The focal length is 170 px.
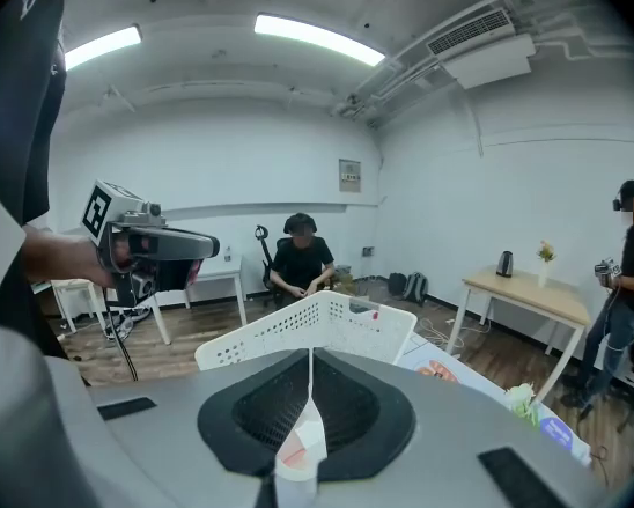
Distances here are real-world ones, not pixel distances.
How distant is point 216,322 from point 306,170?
2.48m

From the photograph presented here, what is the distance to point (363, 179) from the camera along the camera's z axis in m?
2.96

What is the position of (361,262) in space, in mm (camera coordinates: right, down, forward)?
(842, 149, 3255)

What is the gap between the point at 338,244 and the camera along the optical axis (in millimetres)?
3022

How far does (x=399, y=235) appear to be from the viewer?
281.7 centimetres

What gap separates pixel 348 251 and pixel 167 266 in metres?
3.03

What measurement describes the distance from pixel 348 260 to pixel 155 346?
3.08 metres

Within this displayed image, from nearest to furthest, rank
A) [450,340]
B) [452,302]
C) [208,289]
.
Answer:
[450,340]
[452,302]
[208,289]

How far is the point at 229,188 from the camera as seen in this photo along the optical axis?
7.201 feet

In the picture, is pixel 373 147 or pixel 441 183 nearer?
pixel 441 183

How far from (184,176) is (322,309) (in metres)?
2.61

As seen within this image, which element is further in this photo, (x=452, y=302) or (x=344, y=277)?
(x=344, y=277)

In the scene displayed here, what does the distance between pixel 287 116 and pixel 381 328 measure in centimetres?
305.0

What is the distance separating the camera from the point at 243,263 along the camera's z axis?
2.47 meters

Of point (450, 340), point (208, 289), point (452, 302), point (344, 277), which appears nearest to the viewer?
point (450, 340)

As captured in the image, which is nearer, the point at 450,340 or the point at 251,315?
the point at 450,340

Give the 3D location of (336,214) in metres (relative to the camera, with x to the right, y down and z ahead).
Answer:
(0.322, -0.664, 2.915)

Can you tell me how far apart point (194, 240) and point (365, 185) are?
3.22 m

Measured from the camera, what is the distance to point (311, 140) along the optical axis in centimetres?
251.1

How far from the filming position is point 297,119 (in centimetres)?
236.8

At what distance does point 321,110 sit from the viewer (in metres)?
2.47

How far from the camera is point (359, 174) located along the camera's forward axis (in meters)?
2.91

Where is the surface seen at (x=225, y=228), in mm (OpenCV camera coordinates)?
(-1297, -372, 2292)
